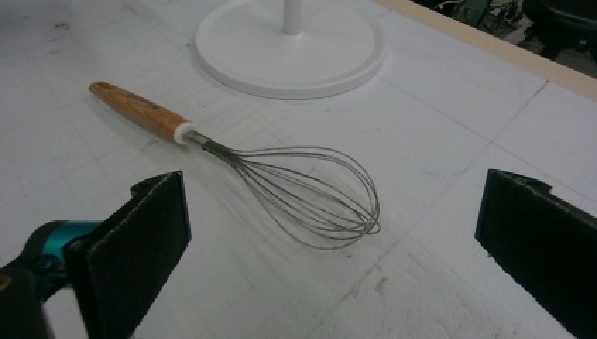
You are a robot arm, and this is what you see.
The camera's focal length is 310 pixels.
Is the point at (517, 238) further back in the scene than the point at (422, 147)?
=> no
How far back from the lens is the point at (86, 119)?
=> around 26.0 cm
Is it the point at (380, 243) or the point at (441, 171) that's closer to the camera?
=> the point at (380, 243)
Distance of the point at (23, 239) relative to the point at (441, 171)?
=> around 28.8 cm
